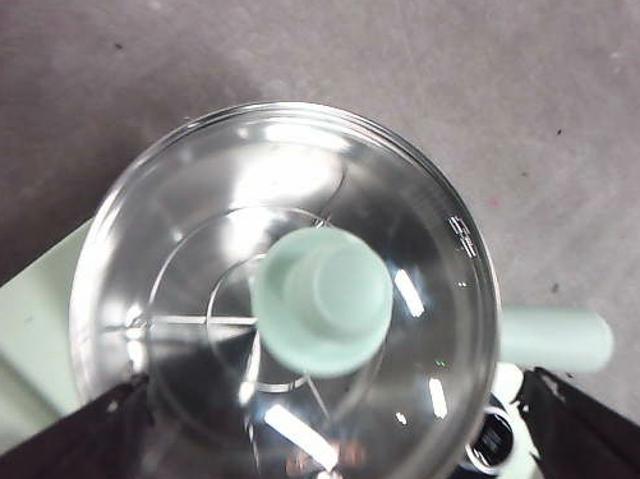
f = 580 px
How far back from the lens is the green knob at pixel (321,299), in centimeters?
about 16.8 centimeters
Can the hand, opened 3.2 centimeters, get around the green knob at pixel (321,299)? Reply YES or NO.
NO
